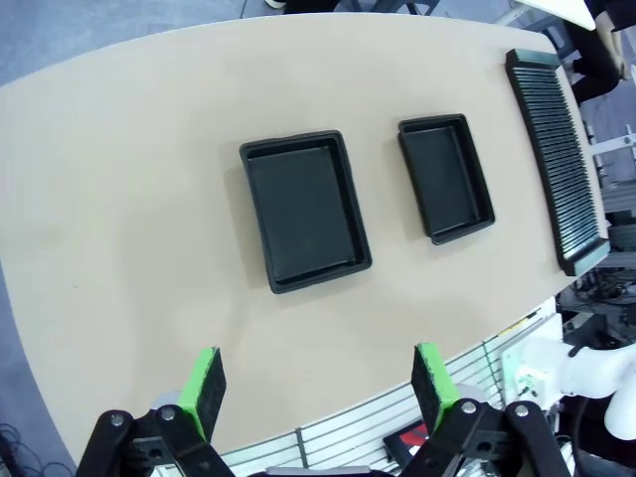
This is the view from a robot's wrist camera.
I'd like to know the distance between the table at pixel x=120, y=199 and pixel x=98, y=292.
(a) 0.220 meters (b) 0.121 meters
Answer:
b
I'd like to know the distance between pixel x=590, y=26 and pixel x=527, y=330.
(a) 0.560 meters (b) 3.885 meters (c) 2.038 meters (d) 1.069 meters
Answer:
d
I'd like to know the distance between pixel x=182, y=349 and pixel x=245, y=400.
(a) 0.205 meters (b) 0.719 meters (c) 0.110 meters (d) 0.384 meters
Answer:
c
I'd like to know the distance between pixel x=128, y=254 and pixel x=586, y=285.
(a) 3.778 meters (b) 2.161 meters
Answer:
b
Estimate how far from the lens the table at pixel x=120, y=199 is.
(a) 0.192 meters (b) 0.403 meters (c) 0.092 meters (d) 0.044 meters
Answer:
b
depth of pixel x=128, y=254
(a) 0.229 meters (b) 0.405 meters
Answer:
b
